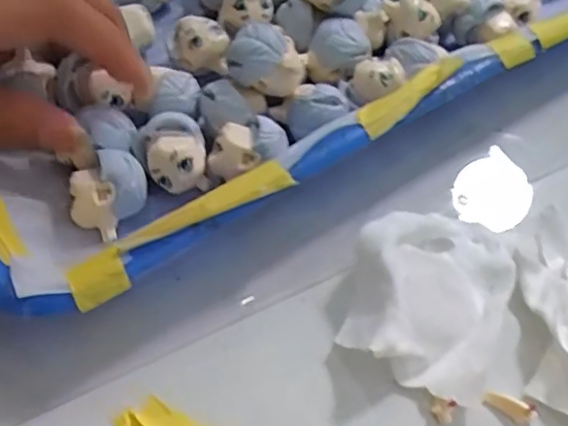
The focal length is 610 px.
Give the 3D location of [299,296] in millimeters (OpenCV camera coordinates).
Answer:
(5, 28, 206)

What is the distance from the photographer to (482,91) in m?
0.26

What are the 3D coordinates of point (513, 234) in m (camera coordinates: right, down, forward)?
(0.082, 0.008, 0.214)

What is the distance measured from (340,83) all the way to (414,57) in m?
0.03

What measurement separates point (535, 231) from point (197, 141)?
0.405ft

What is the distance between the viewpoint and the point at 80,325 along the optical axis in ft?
0.59

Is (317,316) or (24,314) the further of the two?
(317,316)

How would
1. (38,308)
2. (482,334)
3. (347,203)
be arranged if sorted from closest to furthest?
(38,308), (482,334), (347,203)

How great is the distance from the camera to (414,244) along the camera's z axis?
20.3 cm

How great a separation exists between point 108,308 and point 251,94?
3.78 inches

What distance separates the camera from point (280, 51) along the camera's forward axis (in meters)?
0.22

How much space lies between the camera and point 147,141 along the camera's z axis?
0.22 meters

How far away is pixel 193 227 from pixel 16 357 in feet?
0.21

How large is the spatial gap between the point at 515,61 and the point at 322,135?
0.287ft

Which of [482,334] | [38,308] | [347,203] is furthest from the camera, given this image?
[347,203]

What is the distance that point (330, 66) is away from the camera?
0.24 meters

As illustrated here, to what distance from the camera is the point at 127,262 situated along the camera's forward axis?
7.01 inches

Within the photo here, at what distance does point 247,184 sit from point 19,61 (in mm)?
104

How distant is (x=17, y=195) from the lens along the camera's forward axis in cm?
20.9

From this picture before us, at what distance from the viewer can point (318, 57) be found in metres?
0.24

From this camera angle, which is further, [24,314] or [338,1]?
[338,1]

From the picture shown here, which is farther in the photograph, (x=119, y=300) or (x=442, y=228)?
(x=442, y=228)

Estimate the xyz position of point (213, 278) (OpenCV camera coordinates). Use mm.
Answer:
(-23, 21, 197)
